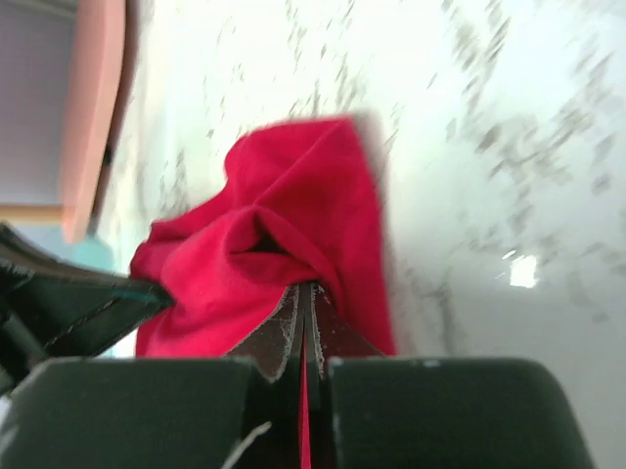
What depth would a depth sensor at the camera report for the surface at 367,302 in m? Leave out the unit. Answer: 0.138
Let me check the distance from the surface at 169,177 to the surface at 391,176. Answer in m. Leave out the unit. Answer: 0.221
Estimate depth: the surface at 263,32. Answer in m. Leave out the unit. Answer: 0.198
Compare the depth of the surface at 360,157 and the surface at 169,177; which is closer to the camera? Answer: surface at 360,157
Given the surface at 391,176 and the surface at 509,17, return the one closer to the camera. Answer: surface at 509,17
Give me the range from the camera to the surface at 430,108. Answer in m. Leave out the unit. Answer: 0.123
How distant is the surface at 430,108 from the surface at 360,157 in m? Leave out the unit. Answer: 0.031
